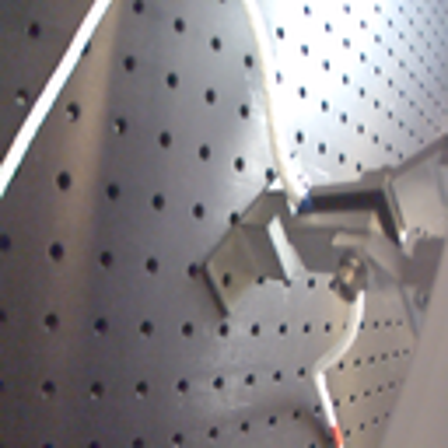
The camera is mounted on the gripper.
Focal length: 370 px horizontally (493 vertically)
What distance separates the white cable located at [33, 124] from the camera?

13.3 cm.

